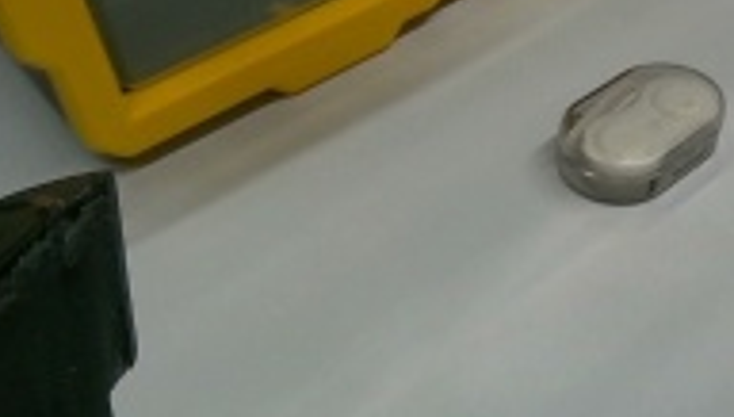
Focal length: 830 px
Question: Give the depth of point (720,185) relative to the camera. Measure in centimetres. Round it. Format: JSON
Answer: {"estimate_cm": 27}

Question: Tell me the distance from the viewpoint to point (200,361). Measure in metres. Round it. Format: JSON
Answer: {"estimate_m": 0.25}

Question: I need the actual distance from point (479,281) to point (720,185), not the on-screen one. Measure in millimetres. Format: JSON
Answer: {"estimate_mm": 91}

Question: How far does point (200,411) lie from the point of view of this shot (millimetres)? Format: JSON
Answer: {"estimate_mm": 236}

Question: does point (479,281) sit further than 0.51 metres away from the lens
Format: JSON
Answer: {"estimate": false}

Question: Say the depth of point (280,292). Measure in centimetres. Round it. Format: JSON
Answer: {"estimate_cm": 26}

